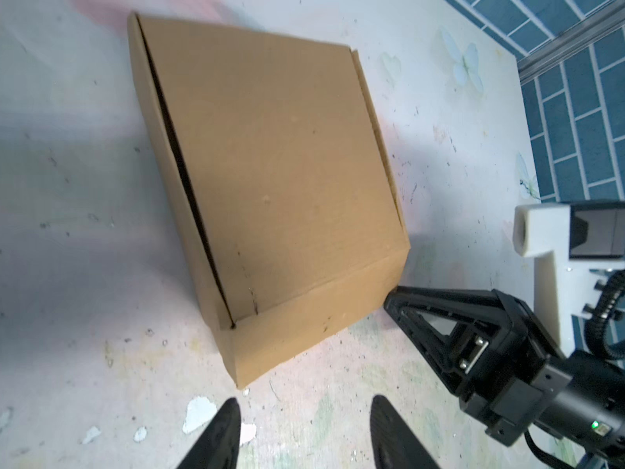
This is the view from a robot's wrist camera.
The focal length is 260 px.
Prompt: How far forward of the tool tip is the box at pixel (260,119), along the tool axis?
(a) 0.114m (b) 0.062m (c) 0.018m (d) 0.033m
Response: (a) 0.114m

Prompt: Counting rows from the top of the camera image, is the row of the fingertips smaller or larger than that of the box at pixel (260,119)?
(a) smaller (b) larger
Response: (b) larger

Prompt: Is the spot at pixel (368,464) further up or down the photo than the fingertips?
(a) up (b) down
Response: (b) down

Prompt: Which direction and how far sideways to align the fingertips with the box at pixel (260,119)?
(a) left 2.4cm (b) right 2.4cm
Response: (a) left 2.4cm

